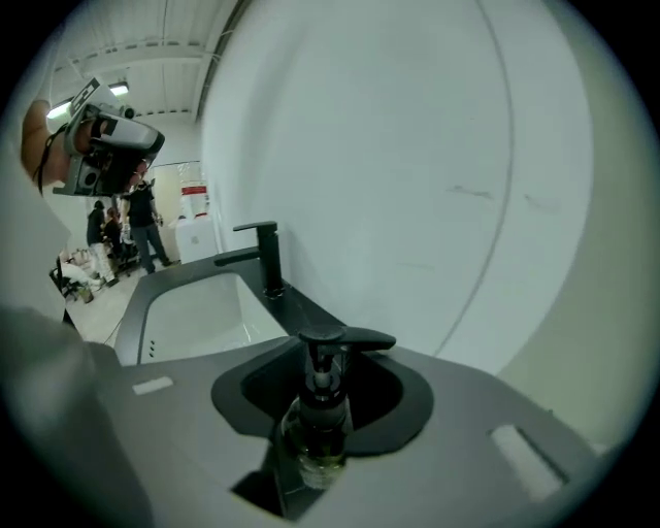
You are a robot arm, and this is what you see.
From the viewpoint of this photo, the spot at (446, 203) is 14 centimeters away.
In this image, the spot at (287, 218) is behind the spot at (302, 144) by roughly 11 centimeters.
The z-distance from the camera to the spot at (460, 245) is 14 centimeters.
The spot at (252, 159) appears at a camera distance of 44 centimeters.
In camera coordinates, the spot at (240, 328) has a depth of 46 centimeters.
